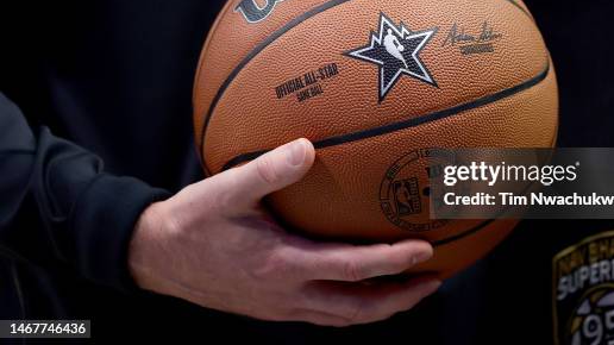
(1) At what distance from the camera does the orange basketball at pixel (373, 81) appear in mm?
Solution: 631 mm
